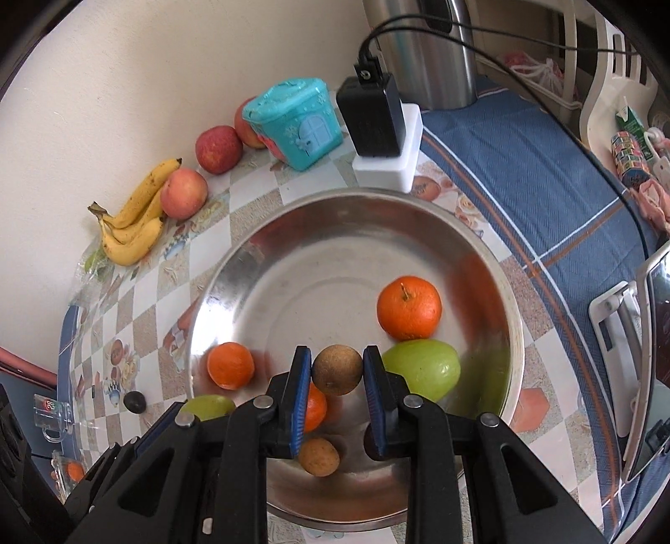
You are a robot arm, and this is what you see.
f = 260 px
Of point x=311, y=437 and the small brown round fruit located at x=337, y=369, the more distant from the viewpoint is point x=311, y=437.
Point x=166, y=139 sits 0.314 metres from the camera.
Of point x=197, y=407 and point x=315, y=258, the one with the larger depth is point x=315, y=258.
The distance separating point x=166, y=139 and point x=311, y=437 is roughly 0.475 metres.
